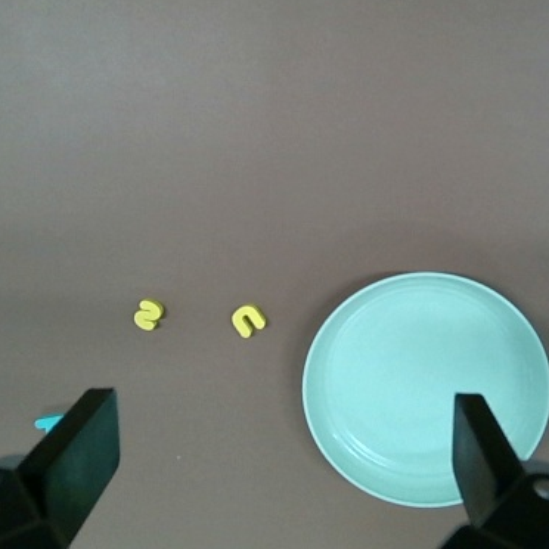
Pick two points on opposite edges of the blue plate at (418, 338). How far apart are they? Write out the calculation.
True size: about 19.8 cm
Edges: (323, 453), (526, 319)
Size in the image = sqrt((526 - 323)^2 + (453 - 319)^2) = 243 px
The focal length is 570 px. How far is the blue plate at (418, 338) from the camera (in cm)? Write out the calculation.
Distance = focal length * true size / size in the image = 570 * 19.8 / 243 = 46.4 cm
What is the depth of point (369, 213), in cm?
46.7
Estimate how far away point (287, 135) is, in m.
0.464
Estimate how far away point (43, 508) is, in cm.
11.3
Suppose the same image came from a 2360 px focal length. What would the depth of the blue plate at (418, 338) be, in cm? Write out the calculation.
Distance = focal length * true size / size in the image = 2360 * 19.8 / 243 = 192.3 cm
